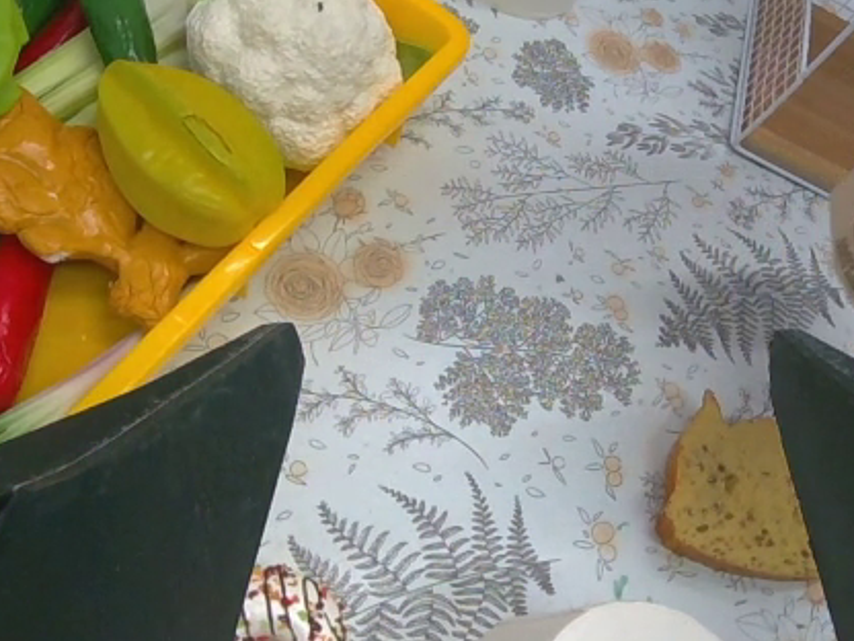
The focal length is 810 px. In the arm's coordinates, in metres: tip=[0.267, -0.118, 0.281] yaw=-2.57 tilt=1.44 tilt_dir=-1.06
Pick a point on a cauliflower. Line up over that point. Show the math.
Cauliflower: pixel (294, 35)
Spot straight below the gripper: (307, 575)
Error right in the picture ≈ -0.055 m
Error up in the picture ≈ 0.218 m
Picture right, in the arm's axes = (cos(yaw), sin(yaw)) = (cos(-2.57), sin(-2.57)) = (-0.841, -0.541)
Picture up, in the arm's axes = (-sin(yaw), cos(yaw)) = (0.541, -0.841)
Move = error right * picture right + error up * picture up = -0.055 * (-0.841, -0.541) + 0.218 * (0.541, -0.841) = (0.164, -0.154) m
Goal = tip + move = (0.267, -0.118) + (0.164, -0.154) = (0.431, -0.272) m
Length of the move = sqrt(0.164^2 + (-0.154)^2) = 0.225 m
Lined up already (within 0.02 m)? 0.225 >= 0.02, so no
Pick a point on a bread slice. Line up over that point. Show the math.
Bread slice: pixel (731, 514)
Spot straight below the gripper: (307, 575)
Error right in the picture ≈ 0.205 m
Error up in the picture ≈ 0.040 m
Picture right, in the arm's axes = (cos(yaw), sin(yaw)) = (cos(-2.57), sin(-2.57)) = (-0.841, -0.541)
Picture up, in the arm's axes = (-sin(yaw), cos(yaw)) = (0.541, -0.841)
Move = error right * picture right + error up * picture up = 0.205 * (-0.841, -0.541) + 0.040 * (0.541, -0.841) = (-0.151, -0.145) m
Goal = tip + move = (0.267, -0.118) + (-0.151, -0.145) = (0.116, -0.263) m
Length of the move = sqrt((-0.151)^2 + (-0.145)^2) = 0.209 m
Lined up already (within 0.02 m)? 0.209 >= 0.02, so no
